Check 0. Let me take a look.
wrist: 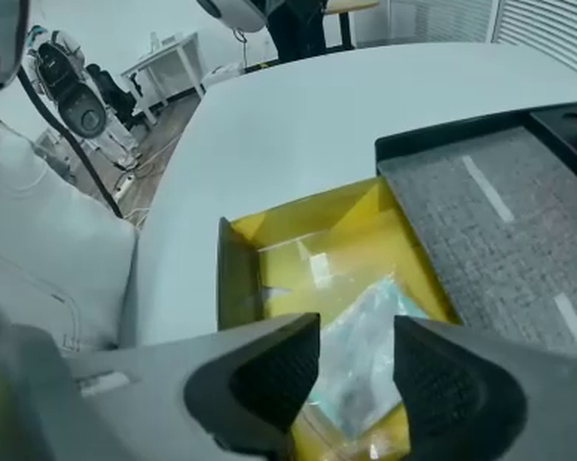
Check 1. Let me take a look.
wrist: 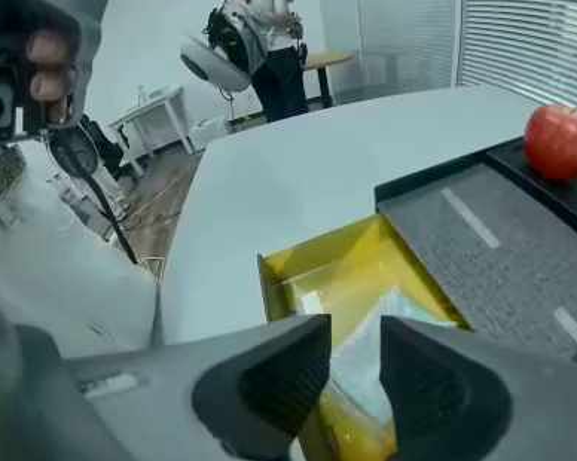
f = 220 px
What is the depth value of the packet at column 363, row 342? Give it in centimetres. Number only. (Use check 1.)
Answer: 17.1
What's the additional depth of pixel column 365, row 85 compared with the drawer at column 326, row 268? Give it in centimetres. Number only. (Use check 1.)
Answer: 144.7
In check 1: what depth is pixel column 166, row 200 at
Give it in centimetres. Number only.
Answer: 195.6
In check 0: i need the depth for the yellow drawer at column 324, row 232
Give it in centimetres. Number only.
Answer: 18.7
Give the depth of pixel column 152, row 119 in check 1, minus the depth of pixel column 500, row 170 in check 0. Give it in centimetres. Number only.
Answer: 242.1
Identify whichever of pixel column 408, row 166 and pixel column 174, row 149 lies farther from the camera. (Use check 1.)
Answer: pixel column 174, row 149
